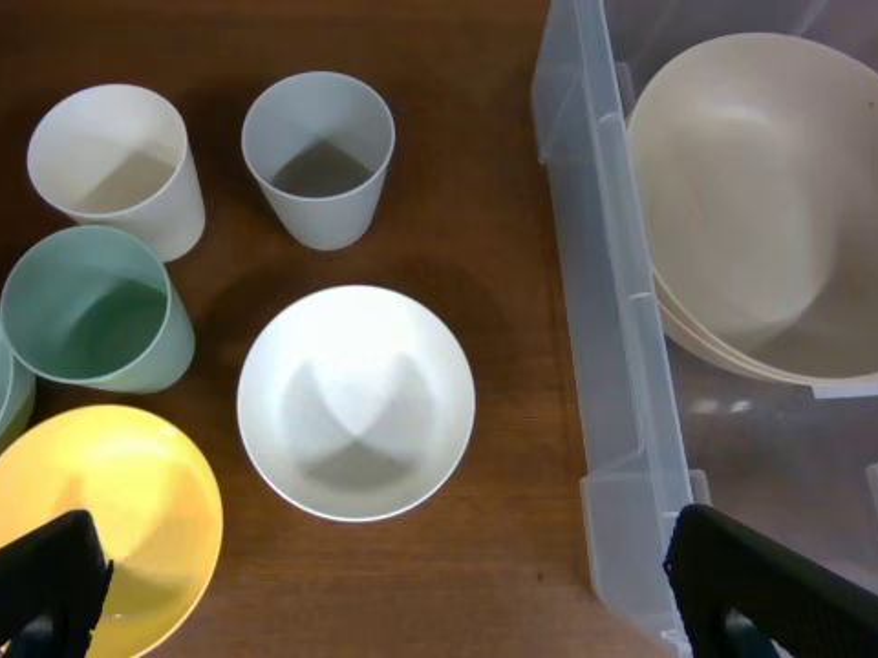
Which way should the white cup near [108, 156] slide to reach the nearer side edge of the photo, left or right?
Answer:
left
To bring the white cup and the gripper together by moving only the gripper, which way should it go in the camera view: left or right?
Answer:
left
